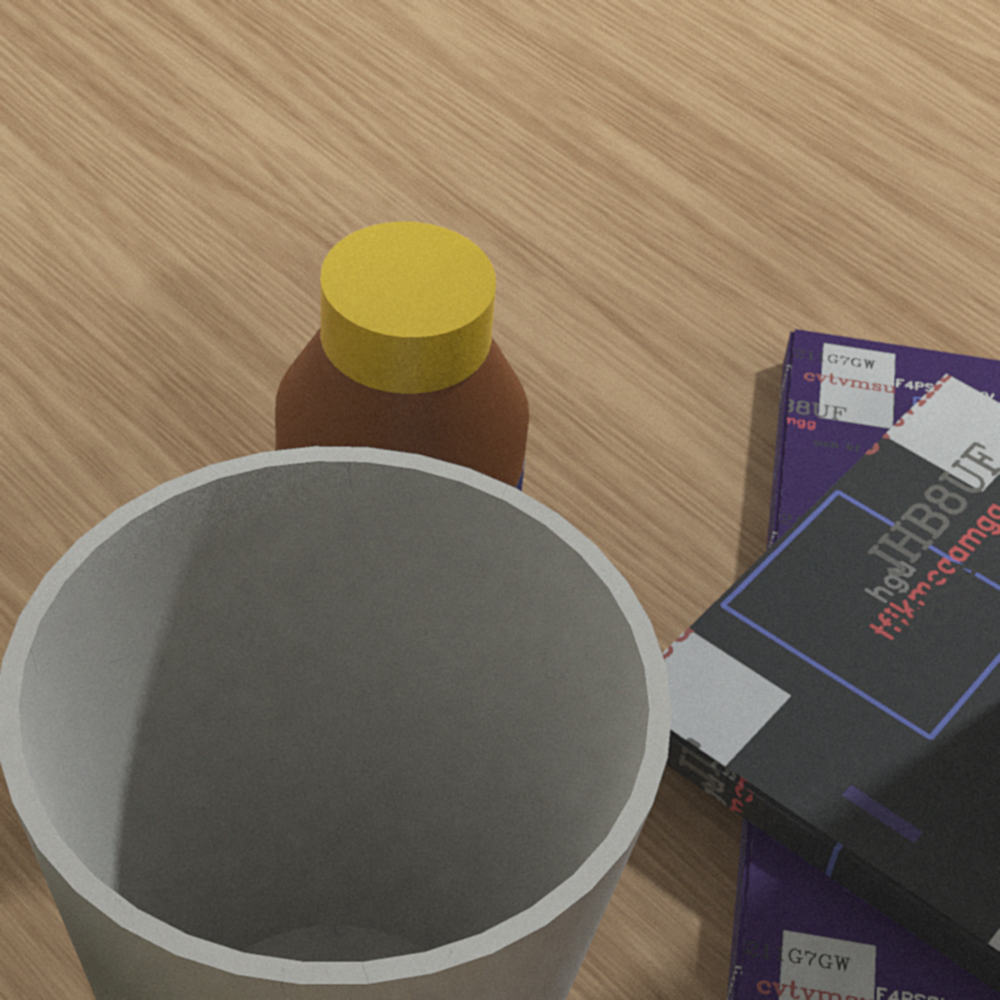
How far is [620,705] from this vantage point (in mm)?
290

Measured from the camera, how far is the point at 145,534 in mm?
296

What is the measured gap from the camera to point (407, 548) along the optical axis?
0.313 metres

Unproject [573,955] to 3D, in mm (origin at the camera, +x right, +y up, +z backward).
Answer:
(10, -62, -277)

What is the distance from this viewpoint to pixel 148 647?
309 mm

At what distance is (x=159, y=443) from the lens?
45.8cm

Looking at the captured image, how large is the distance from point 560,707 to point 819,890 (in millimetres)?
92

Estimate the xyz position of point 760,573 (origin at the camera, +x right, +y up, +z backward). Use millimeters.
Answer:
(53, -15, -416)

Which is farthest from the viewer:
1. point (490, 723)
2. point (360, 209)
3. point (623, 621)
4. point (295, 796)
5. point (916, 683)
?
point (360, 209)

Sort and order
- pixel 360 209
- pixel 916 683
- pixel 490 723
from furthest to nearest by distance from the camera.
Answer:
pixel 360 209, pixel 916 683, pixel 490 723

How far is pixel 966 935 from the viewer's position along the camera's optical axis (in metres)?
0.362

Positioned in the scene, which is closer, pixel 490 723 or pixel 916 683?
pixel 490 723

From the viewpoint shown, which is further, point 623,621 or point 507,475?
point 507,475

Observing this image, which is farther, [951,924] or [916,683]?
[916,683]

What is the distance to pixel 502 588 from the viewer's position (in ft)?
1.017

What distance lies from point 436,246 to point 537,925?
0.466ft

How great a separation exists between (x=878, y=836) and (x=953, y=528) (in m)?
0.082

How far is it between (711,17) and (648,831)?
11.10 inches

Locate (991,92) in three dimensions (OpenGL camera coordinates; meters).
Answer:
(0.138, 0.114, -0.573)

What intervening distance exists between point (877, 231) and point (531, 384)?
11.0cm

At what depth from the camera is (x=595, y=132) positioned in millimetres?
548

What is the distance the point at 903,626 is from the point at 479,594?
0.127 m

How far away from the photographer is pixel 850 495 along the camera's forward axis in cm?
43.3
